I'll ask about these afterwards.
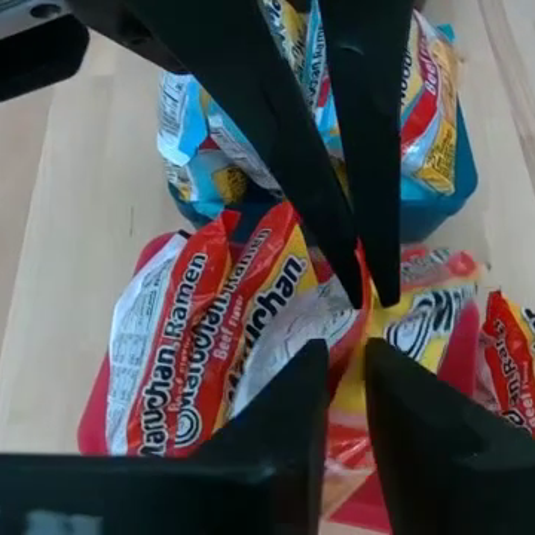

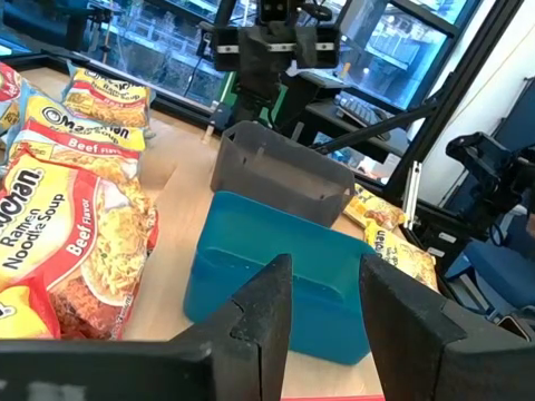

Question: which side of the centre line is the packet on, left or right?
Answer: left

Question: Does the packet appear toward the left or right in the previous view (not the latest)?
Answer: right

